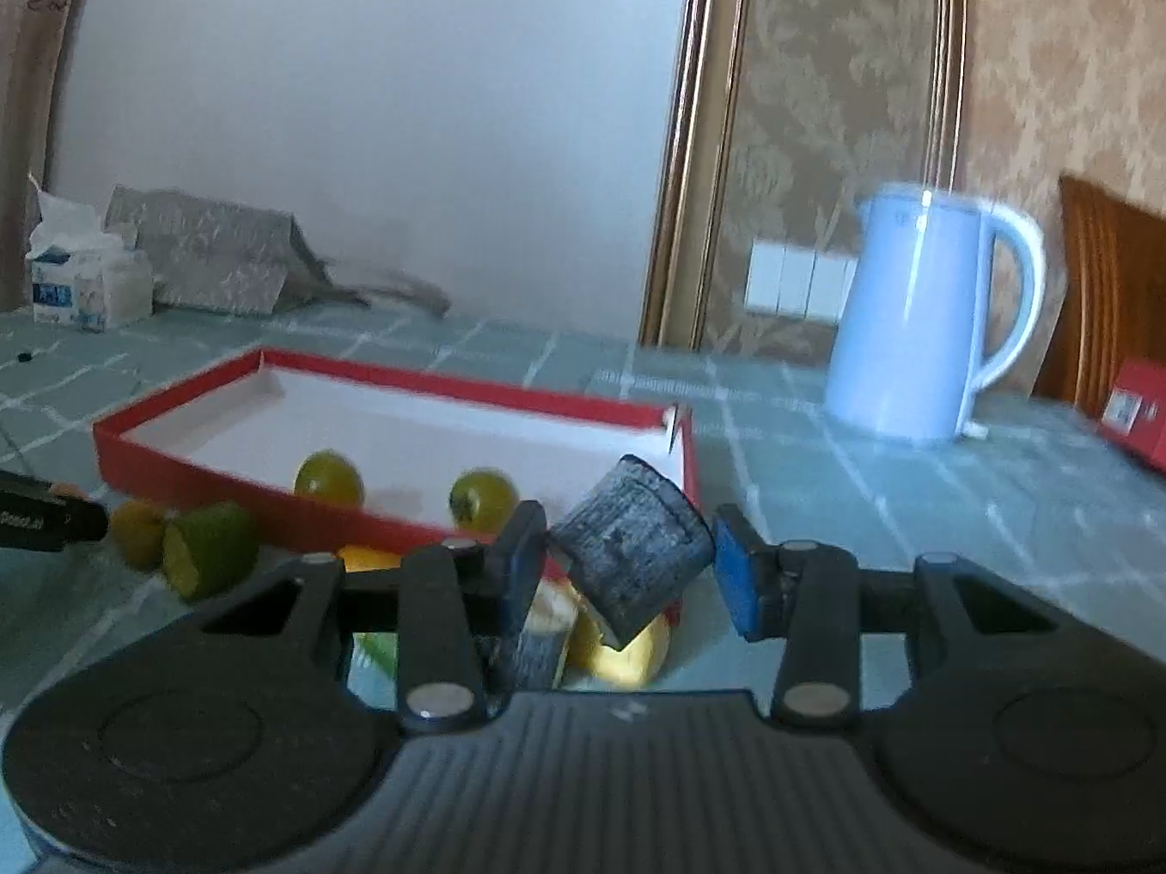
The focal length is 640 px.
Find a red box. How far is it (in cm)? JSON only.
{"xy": [218, 478], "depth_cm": 24.3}
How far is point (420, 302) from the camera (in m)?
0.788
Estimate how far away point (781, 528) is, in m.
0.355
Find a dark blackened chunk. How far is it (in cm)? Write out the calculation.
Location: (635, 555)
Opposite edges: (579, 592), (685, 497)
Span in the image = √((685 - 579)² + (592 - 497)²) = 142 px
Physical span ≈ 2.9 cm
Depth = focal length · physical span / span in the image = 640 · 2.9 / 142 = 13.1 cm
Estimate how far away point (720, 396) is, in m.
0.604
